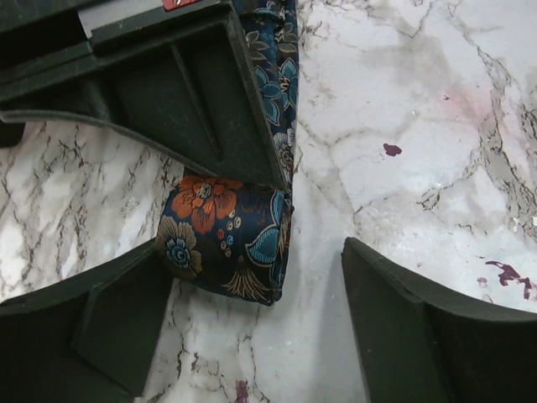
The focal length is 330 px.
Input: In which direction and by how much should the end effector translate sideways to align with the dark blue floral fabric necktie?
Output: left by 1.0cm
